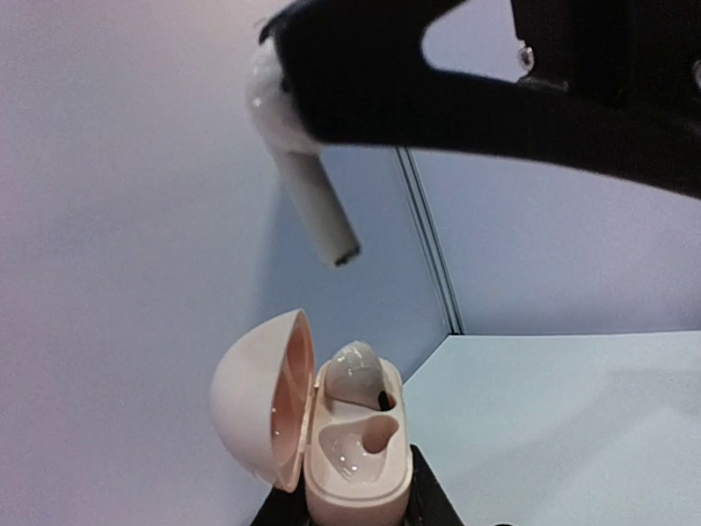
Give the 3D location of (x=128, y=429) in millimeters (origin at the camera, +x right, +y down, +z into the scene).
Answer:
(-282, 211, 415)

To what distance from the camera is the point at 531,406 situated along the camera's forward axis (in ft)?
1.883

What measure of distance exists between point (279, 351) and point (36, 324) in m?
0.445

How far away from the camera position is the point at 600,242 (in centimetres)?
65.8

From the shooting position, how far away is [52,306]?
0.367 metres

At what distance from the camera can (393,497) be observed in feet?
0.202

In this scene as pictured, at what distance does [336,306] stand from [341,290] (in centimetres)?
3.1

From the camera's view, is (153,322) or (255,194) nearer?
(153,322)

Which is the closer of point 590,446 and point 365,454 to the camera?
point 365,454

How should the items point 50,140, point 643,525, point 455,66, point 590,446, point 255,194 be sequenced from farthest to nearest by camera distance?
point 455,66 → point 255,194 → point 590,446 → point 50,140 → point 643,525

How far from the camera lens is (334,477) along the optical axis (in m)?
0.064

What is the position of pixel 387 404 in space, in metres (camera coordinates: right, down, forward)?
(0.008, 0.031, 0.082)

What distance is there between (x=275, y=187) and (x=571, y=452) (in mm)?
600

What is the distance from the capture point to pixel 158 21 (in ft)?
1.517

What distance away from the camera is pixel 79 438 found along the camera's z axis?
36.7 centimetres

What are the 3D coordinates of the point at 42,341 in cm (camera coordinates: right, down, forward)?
(-35.6, 9.1, 35.3)

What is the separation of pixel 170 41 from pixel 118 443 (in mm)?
562

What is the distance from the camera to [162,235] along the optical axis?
47.5 cm

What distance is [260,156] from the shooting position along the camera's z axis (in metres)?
0.596

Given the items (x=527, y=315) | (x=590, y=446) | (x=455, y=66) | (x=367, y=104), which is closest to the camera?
(x=367, y=104)

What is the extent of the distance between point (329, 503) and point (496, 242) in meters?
0.827

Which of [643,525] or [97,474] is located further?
[97,474]

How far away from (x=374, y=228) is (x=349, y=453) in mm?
727
